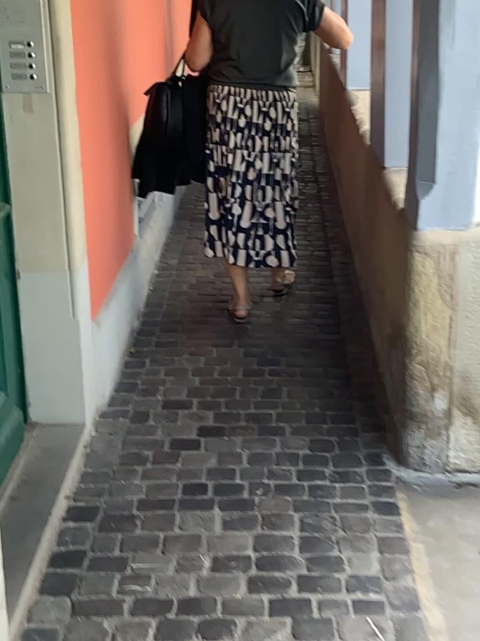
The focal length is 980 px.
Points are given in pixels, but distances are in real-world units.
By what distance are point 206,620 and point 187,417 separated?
3.42 ft

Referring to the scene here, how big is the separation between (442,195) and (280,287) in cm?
172

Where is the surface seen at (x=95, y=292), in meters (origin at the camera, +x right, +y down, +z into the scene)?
(-0.49, -0.10, 3.40)

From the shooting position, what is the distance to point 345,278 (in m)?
4.18

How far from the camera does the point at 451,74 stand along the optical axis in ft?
8.47

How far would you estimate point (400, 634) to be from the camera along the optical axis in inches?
90.4

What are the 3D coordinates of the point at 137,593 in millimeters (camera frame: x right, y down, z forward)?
(-249, 661, 2438)

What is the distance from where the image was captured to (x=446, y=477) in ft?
9.68

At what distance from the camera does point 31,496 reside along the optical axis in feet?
9.21

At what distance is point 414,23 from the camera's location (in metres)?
2.62

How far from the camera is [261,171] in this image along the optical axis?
156 inches

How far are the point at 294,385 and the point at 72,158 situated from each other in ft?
3.76

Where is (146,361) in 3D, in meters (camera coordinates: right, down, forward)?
(-0.35, 0.15, 3.73)

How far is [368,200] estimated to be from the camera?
4090mm

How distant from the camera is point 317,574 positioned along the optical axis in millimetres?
2514
